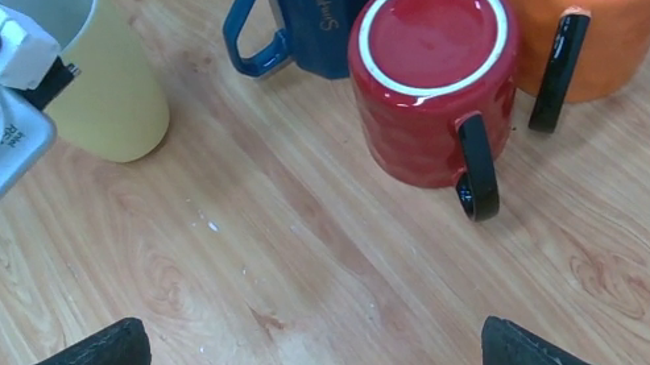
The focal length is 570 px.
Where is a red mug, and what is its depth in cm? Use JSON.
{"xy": [435, 32], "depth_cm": 27.0}
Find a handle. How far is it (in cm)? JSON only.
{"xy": [575, 23], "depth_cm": 26.4}
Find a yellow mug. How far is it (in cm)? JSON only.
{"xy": [110, 111], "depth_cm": 32.8}
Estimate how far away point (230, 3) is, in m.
0.41
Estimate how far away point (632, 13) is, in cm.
26.5
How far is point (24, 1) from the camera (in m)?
0.32
